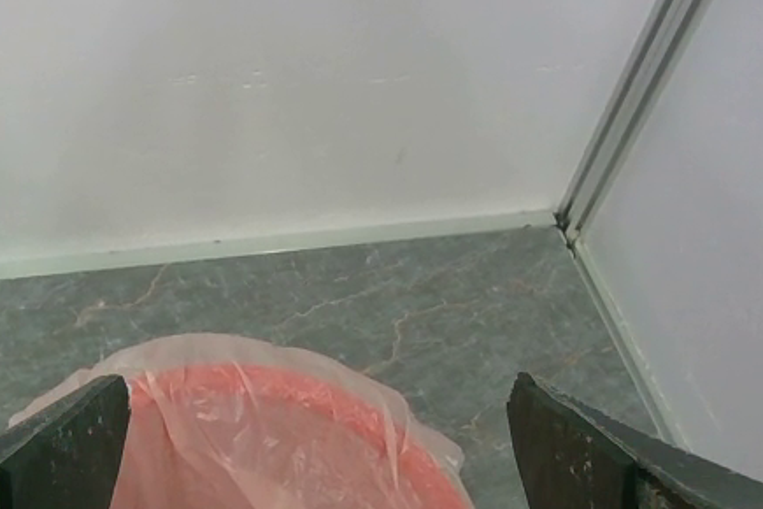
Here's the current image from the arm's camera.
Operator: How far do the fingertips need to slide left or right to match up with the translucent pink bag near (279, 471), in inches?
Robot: I'd say 0.8 in to the left.
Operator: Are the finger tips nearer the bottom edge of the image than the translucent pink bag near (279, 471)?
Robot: No.
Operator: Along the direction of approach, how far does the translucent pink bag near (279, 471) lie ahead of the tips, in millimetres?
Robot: Approx. 91 mm.
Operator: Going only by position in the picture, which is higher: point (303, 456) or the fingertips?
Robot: The fingertips are higher in the picture.
